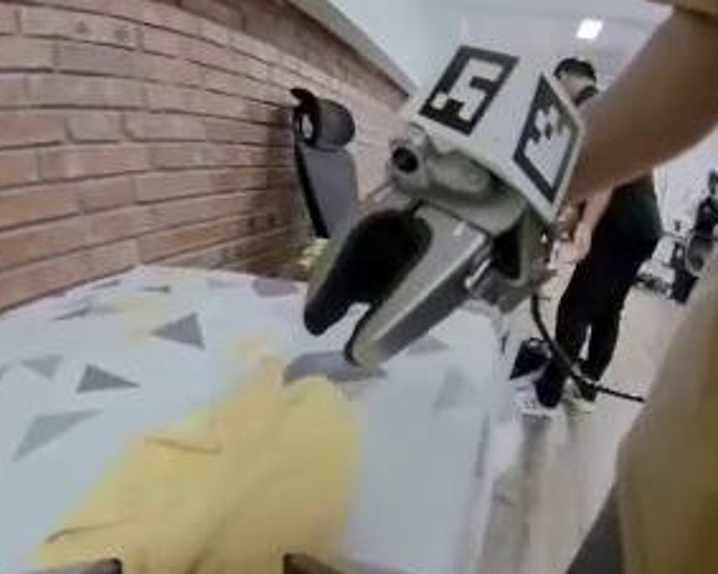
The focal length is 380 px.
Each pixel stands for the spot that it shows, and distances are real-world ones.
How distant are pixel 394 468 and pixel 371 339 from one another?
0.081 m

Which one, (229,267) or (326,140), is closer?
(229,267)

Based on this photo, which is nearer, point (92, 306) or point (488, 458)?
point (488, 458)

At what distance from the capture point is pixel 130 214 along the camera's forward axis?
62.3 cm

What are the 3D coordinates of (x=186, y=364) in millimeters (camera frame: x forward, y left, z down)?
(314, 151, 67)

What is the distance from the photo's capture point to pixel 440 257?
22.9 cm

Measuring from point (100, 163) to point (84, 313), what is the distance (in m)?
0.297

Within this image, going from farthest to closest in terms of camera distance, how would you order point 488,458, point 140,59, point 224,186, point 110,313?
point 224,186 → point 140,59 → point 110,313 → point 488,458

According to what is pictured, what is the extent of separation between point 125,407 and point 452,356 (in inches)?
11.90

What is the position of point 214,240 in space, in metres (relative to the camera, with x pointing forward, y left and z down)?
(0.874, 0.330, -0.121)

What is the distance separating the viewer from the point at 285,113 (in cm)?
113.0

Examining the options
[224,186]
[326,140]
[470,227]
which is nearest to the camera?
[470,227]

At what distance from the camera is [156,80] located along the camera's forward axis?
25.66 inches

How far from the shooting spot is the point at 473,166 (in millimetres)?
231

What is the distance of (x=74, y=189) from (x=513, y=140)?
605 millimetres

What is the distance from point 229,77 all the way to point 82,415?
0.891m

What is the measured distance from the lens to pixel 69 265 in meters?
0.503

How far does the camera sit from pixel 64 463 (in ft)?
0.549

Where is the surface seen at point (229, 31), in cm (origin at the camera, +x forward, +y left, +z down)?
(85.0, 25.3, -63.2)

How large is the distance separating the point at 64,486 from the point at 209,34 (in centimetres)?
95.1

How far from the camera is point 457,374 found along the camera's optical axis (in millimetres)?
354

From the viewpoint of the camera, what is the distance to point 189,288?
0.537 meters

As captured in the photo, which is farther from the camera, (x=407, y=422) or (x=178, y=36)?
(x=178, y=36)
